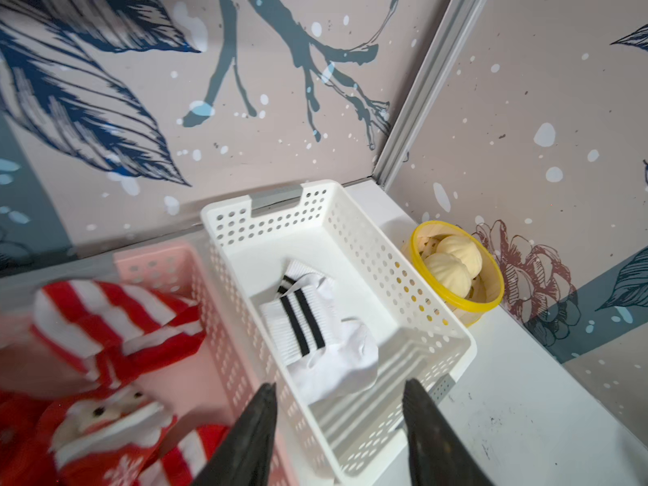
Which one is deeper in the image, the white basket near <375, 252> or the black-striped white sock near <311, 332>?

white basket

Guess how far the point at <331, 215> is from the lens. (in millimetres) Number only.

452

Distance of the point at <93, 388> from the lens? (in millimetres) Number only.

245

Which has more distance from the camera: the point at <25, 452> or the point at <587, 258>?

point at <587, 258>

